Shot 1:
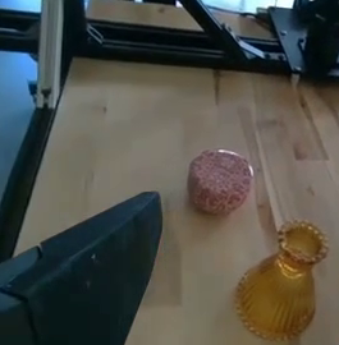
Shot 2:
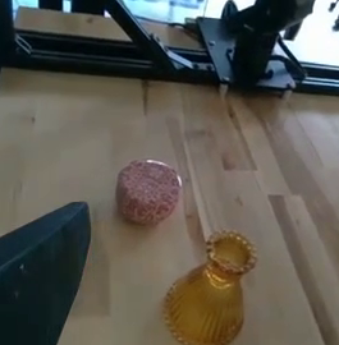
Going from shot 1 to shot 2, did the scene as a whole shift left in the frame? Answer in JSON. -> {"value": "yes"}
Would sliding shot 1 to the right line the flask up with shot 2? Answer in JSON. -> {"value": "no"}
